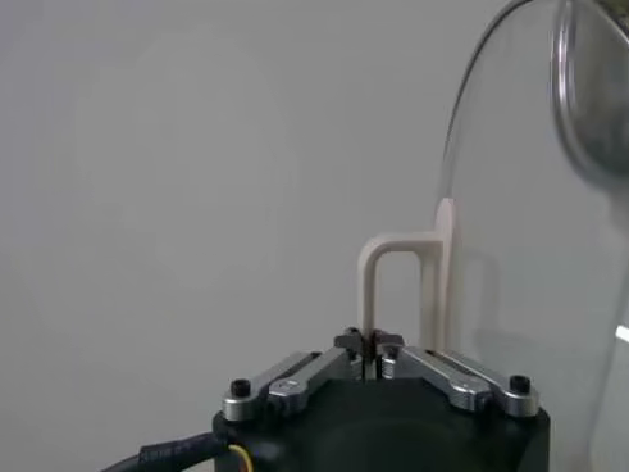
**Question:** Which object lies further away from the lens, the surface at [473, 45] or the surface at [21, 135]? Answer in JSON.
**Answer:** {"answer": "surface at [21, 135]"}

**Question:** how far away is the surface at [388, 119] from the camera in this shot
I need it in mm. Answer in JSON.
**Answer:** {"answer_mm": 522}

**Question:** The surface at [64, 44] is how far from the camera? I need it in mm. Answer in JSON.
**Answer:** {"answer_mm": 557}

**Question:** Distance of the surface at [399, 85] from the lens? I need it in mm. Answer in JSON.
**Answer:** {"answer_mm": 511}

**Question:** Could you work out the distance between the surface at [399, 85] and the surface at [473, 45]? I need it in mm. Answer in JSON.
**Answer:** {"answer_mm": 98}

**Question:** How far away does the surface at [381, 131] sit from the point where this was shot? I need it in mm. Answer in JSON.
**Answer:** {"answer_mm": 526}

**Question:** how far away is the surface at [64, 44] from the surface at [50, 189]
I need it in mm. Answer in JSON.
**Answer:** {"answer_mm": 190}

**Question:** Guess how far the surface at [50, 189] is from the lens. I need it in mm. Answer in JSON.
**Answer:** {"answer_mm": 602}

